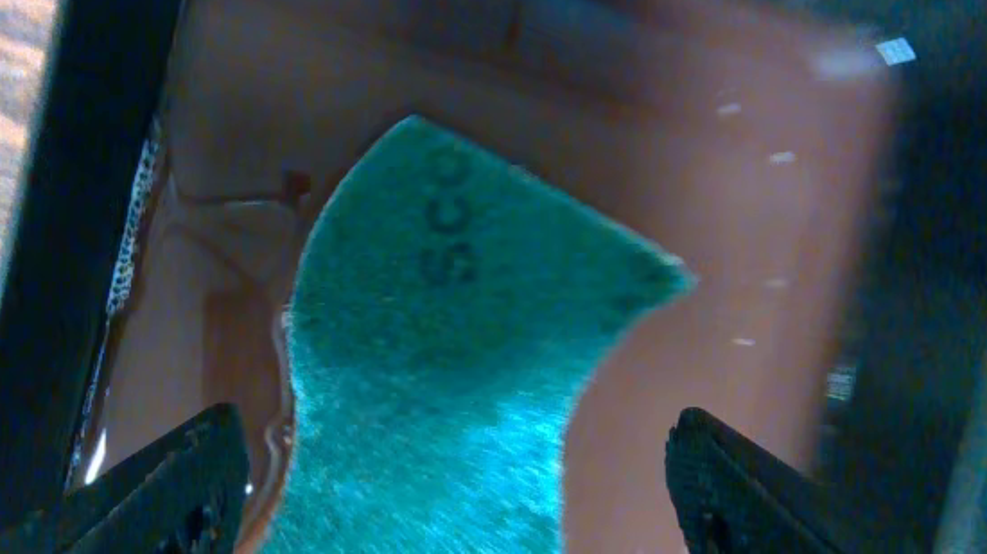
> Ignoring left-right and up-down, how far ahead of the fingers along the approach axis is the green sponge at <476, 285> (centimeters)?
~2.4 cm
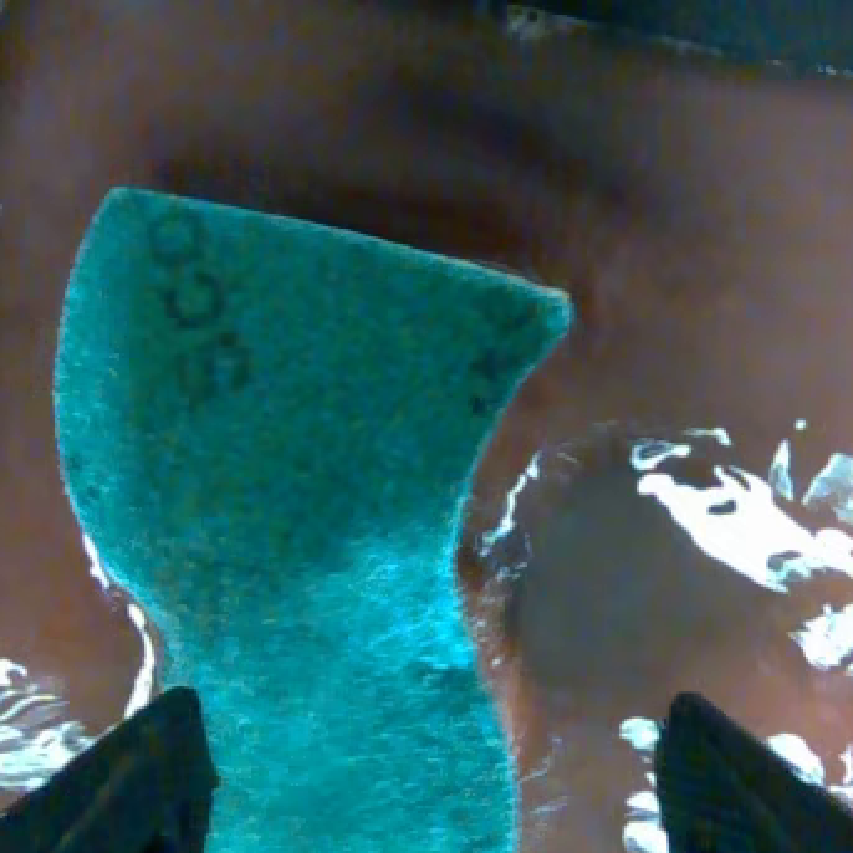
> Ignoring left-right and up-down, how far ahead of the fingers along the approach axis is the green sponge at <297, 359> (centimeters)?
~2.8 cm
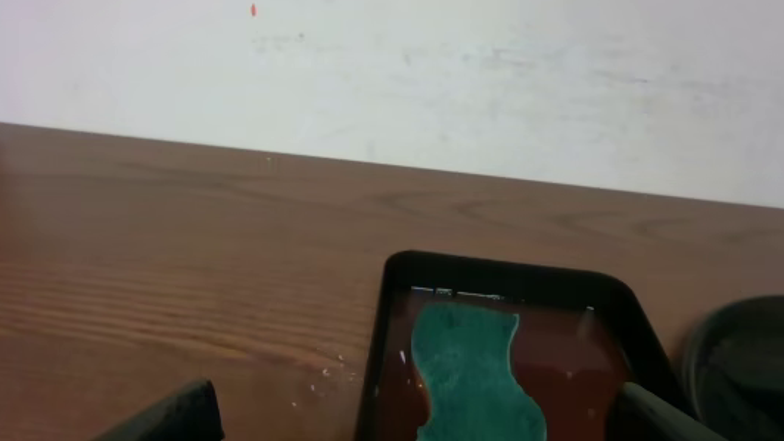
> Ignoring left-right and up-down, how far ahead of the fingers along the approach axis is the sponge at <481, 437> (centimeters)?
~10.7 cm
